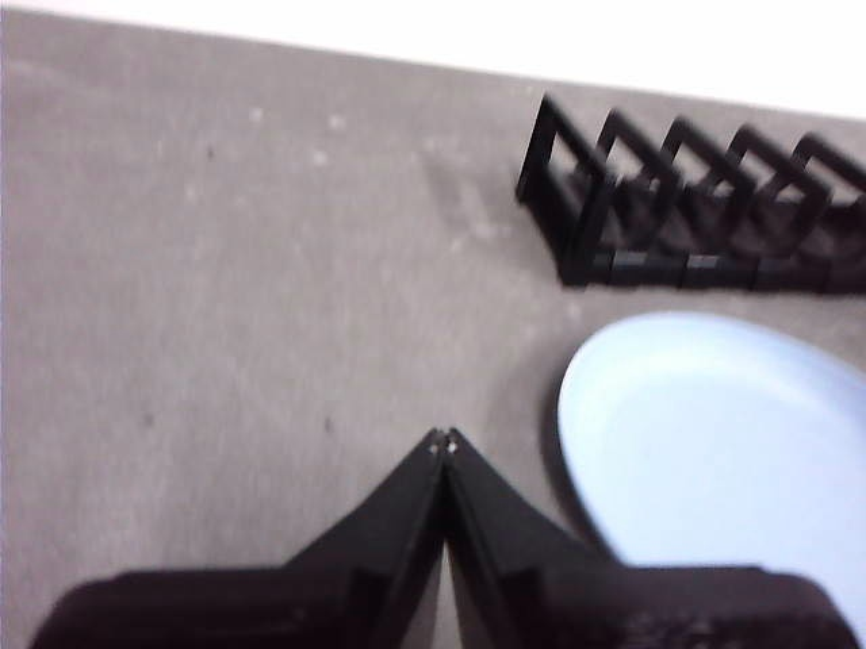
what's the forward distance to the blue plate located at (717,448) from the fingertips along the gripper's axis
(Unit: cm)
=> 14.6
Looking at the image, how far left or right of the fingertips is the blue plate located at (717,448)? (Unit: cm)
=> 13.4 right
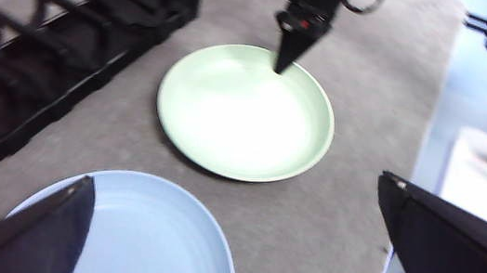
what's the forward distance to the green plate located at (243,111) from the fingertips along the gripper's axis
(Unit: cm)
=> 35.8
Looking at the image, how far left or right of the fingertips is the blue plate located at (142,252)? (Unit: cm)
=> 8.2 left
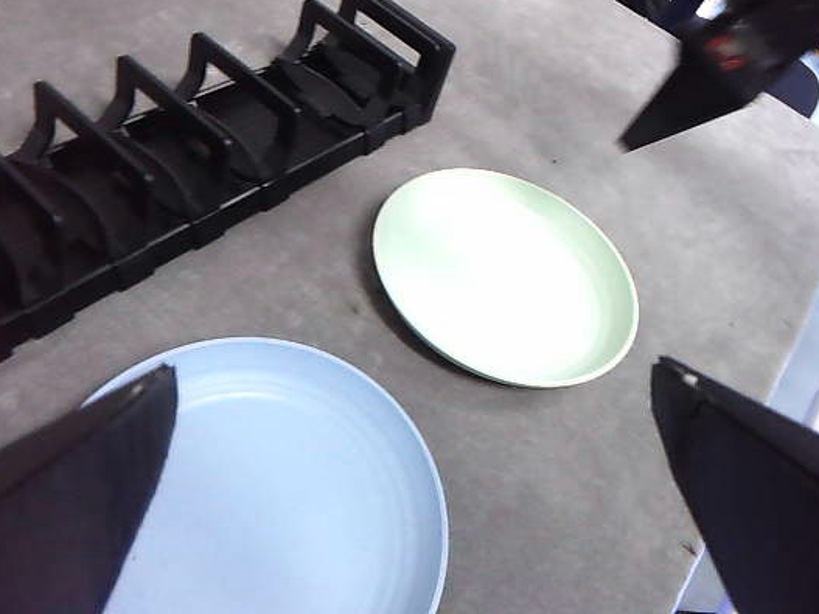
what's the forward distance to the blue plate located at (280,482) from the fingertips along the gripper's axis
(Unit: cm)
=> 19.4
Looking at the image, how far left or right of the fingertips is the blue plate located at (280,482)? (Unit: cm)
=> 7.2 left
